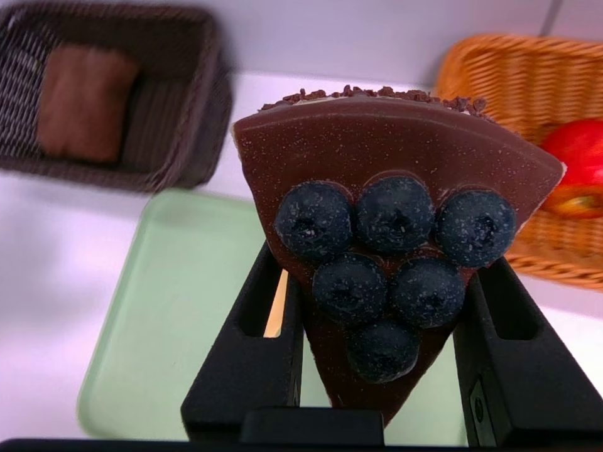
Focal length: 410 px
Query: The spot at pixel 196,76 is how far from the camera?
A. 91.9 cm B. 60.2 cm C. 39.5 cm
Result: C
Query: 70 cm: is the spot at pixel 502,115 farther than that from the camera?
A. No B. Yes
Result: A
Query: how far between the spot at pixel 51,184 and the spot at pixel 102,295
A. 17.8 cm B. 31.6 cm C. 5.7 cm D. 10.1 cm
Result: A
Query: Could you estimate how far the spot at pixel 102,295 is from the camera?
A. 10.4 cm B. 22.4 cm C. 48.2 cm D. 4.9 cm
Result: C
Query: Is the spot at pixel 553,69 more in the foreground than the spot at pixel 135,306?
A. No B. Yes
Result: B
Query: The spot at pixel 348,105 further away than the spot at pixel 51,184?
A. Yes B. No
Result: B
